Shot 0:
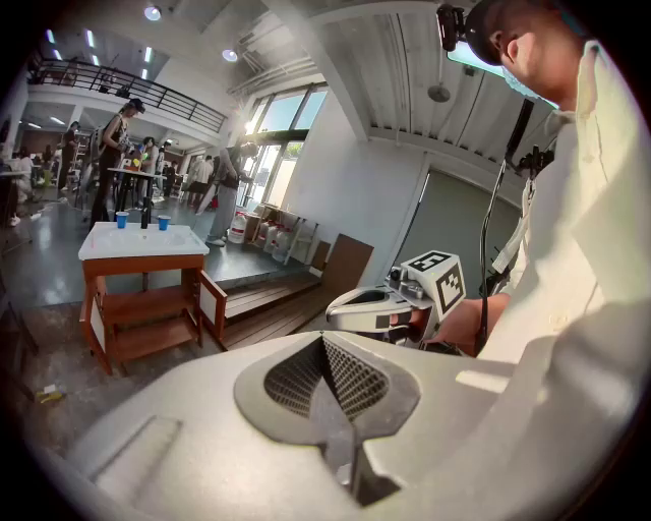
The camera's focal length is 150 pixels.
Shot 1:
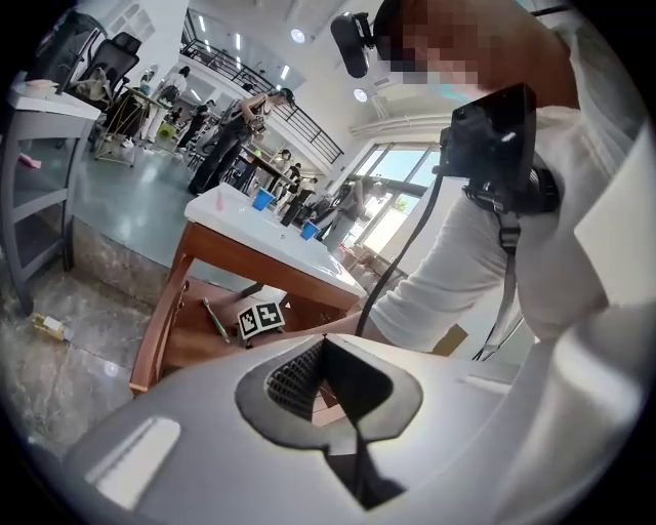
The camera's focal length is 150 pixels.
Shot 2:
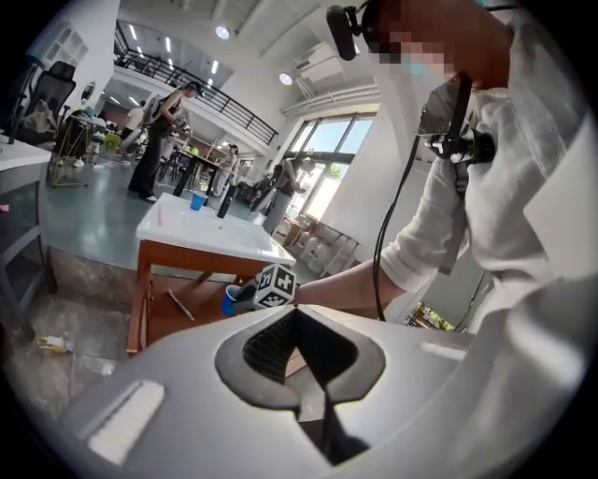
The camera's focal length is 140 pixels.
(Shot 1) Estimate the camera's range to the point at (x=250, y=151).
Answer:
~1.29 m
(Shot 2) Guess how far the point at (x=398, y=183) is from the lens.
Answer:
~2.15 m
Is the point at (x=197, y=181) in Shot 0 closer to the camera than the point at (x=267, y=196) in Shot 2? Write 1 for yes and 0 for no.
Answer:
0
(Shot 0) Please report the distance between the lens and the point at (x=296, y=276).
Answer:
~2.30 m
